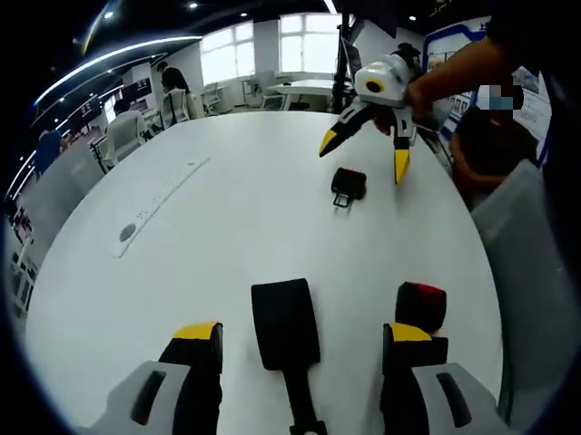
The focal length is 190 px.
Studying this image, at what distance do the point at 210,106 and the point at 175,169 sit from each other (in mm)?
3844

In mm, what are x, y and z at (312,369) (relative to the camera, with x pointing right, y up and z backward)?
(11, -117, -132)

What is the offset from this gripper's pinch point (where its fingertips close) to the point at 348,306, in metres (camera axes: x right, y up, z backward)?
(0.043, -0.014, -0.056)

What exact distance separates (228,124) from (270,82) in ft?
7.46

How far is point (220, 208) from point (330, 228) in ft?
0.53

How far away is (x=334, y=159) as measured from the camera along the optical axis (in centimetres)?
35.8

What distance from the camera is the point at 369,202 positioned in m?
0.27

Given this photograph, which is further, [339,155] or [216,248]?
[339,155]

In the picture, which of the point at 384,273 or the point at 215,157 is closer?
the point at 384,273

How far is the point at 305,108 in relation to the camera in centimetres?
204.7

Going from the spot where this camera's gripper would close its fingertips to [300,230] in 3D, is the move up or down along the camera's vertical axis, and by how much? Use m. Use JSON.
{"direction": "up", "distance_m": 0.060}

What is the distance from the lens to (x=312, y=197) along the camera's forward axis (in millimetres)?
278

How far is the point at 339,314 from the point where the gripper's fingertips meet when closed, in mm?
64

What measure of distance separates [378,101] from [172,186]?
0.40 m

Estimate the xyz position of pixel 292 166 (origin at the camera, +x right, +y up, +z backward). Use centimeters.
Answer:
(-1.3, 12.0, -34.0)

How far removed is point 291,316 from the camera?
5.47 inches

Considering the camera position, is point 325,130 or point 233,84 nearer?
point 325,130

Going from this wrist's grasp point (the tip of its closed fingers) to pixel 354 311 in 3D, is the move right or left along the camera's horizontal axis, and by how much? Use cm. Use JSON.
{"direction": "right", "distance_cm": 4.9}

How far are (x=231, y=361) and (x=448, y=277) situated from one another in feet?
0.85

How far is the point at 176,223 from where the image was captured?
247 millimetres

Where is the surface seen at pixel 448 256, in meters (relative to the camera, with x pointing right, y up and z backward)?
(0.202, -0.035, -0.204)

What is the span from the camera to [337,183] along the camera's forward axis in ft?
0.88

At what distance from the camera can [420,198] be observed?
11.13 inches

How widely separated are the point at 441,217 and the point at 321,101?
2407 millimetres

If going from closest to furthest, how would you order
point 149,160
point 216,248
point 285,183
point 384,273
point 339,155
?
point 384,273 < point 216,248 < point 285,183 < point 339,155 < point 149,160

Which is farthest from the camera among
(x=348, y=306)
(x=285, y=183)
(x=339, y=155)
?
(x=339, y=155)

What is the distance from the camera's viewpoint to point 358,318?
0.16m
